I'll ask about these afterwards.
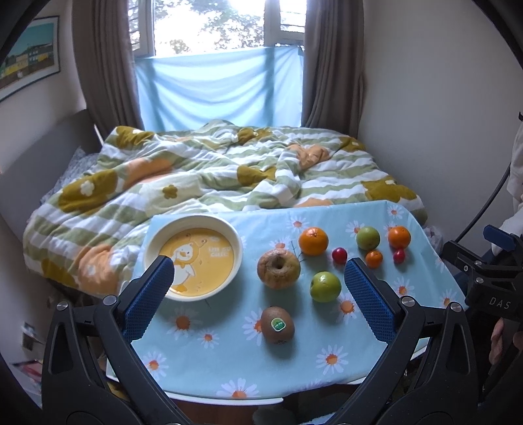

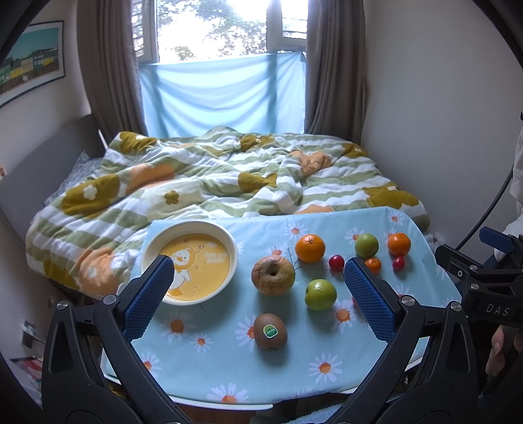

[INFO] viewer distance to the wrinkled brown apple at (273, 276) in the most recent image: 11.9 inches.
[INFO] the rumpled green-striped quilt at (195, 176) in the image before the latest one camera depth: 32.5 inches.
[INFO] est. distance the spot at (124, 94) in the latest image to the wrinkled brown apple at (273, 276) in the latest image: 60.2 inches.
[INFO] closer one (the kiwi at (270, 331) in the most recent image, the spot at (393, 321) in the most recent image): The spot at (393, 321) in the most recent image.
